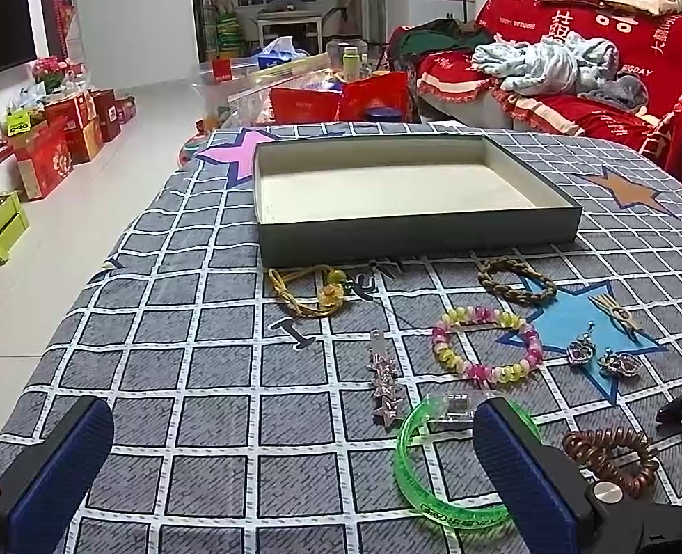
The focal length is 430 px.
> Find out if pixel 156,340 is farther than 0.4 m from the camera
no
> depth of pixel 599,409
The camera is 0.208 m from pixel 599,409.
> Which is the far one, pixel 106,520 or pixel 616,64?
Pixel 616,64 sits farther back.
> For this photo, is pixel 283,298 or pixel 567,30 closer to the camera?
Looks like pixel 283,298.
